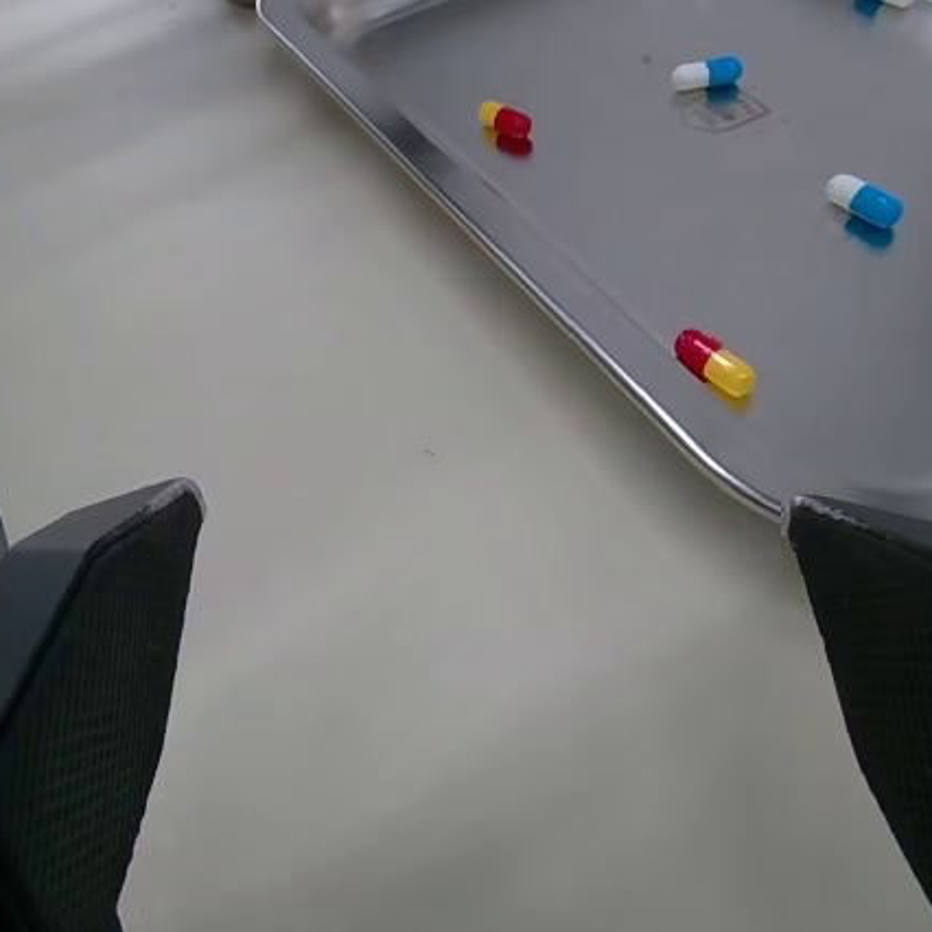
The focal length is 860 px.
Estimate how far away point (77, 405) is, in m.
0.214
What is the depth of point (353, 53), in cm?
30.2
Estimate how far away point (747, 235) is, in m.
0.213
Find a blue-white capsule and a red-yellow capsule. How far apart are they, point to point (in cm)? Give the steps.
Blue-white capsule: pixel (716, 71), depth: about 25.2 cm
Red-yellow capsule: pixel (510, 123), depth: about 25.2 cm
Gap across the image: about 6.3 cm
Depth gap = 25.2 - 25.2 = 0.0 cm
Distance = sqrt(gap across the image^2 + depth gap^2) = sqrt(6.3^2 + 0.0^2) = 6.3 cm
